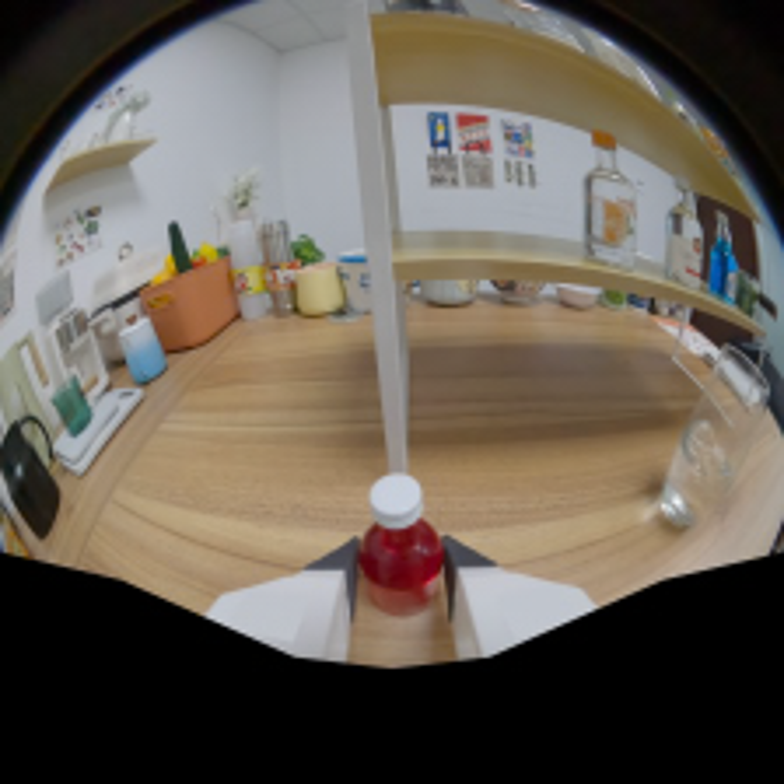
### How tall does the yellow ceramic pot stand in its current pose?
Approx. 3.6 inches.

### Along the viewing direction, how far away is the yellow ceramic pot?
Approx. 20.6 inches.

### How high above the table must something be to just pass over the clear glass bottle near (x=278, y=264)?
Approx. 7.4 inches.

